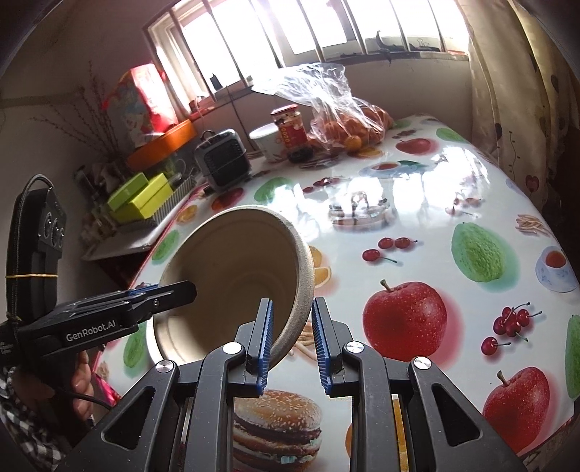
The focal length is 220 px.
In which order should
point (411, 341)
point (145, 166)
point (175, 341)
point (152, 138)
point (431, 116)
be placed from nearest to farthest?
point (175, 341)
point (411, 341)
point (431, 116)
point (152, 138)
point (145, 166)

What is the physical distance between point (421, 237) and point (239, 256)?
0.686ft

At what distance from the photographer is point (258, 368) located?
0.236 ft

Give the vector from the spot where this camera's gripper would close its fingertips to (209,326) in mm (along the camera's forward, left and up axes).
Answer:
(40, 68, -30)

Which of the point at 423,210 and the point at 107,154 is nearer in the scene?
the point at 423,210

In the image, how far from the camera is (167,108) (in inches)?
25.12

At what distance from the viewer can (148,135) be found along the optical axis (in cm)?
60.5

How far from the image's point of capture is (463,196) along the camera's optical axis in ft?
0.82

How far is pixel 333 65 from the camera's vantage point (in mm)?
421

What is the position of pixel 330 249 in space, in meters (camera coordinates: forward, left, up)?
(0.276, -0.051, -0.003)

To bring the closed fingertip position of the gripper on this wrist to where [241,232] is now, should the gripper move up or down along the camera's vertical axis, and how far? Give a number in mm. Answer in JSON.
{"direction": "up", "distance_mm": 48}

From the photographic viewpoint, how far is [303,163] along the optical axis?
496mm

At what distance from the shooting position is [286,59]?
1.894 ft

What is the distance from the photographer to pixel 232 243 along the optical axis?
0.596ft

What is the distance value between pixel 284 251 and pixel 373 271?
122mm

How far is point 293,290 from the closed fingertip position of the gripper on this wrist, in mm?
28

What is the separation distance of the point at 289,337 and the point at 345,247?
0.18 meters

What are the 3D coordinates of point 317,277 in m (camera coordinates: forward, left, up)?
(0.252, -0.031, -0.035)

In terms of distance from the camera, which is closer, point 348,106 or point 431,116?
point 348,106

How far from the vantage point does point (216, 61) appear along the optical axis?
57.3cm

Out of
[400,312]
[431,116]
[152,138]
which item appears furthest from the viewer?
[152,138]

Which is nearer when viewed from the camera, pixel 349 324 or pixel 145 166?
pixel 349 324

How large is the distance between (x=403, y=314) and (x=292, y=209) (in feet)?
0.80

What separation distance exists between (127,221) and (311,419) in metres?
0.79

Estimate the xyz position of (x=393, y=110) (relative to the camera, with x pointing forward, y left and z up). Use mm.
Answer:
(553, -329, 428)

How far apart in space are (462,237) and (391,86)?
22.66 inches

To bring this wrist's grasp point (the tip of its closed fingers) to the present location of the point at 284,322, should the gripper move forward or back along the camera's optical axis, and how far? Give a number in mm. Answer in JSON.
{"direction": "forward", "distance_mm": 20}
